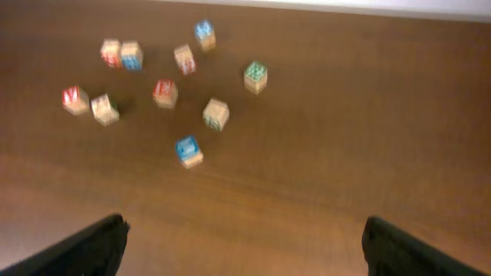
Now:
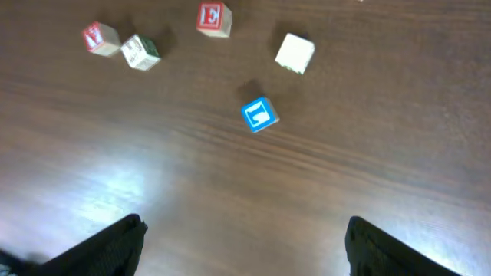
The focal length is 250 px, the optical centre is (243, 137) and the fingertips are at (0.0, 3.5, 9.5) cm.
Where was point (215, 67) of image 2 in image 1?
[161, 123]
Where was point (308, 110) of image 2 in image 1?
[224, 150]
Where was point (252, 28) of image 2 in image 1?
[191, 103]
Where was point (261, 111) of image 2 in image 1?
[189, 144]
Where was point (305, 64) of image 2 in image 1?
[223, 123]
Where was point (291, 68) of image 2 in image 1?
[213, 126]
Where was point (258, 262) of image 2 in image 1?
out of view
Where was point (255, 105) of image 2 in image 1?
[185, 140]
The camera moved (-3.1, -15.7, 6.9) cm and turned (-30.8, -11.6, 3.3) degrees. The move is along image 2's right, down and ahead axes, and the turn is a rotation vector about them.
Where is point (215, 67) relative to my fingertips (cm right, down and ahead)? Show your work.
In image 1: (161, 123)
Lens distortion: small
Without the rotation = (161, 123) rotated by (30.8, 11.6, -3.3) degrees = (200, -23)
Shift in y = -23 - 67 = -90 px
Pixels from centre = -23 - 137 = -160 px
Depth = (focal length * move down - pixels from centre * move ahead) / shift = (250 * (-15.7) - (-160) * 6.9) / (-90) = (-3925 - (-1104)) / (-90) = -2821 / (-90) = 31.3 cm
Right of the camera = (x - centre x) * depth / focal length = (215 - 243) * 31.3 / 250 = -3.5 cm
Down from the camera = (y - centre y) * depth / focal length = (67 - 137) * 31.3 / 250 = -8.8 cm
From the fingertips = (right, down, depth) - fingertips = (-3.5, -8.8, 31.3) - (0.0, 3.5, 9.5) = (-3.5, -12.3, 21.8) cm
Between the fingers? no
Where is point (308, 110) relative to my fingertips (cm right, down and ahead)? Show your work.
In image 1: (224, 150)
Lens distortion: small
Without the rotation = (224, 150) rotated by (30.8, 11.6, -3.3) degrees = (274, 4)
Shift in y = 4 - 110 = -106 px
Pixels from centre = 4 - 137 = -133 px
Depth = (focal length * move down - pixels from centre * move ahead) / shift = (250 * (-15.7) - (-133) * 6.9) / (-106) = (-3925 - (-917.7)) / (-106) = -3007.3 / (-106) = 28.4 cm
Right of the camera = (x - centre x) * depth / focal length = (308 - 243) * 28.4 / 250 = 7.4 cm
Down from the camera = (y - centre y) * depth / focal length = (110 - 137) * 28.4 / 250 = -3.1 cm
From the fingertips = (right, down, depth) - fingertips = (7.4, -3.1, 28.4) - (0.0, 3.5, 9.5) = (7.4, -6.6, 18.9) cm
Between the fingers? no
